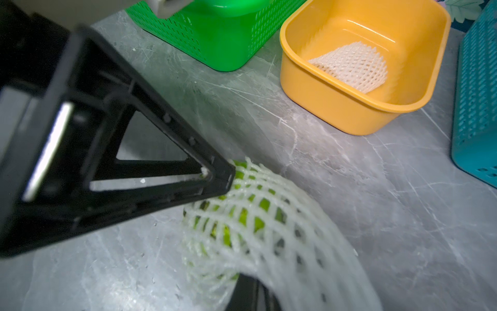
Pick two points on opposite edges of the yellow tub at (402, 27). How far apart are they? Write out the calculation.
Actual span ≈ 16.5 cm
Opposite edges: (281, 67), (439, 67)
Span in pixels = 439 - 281 = 158 px
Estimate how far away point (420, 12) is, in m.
0.251
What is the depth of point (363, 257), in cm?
16.0
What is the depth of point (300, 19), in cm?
20.9
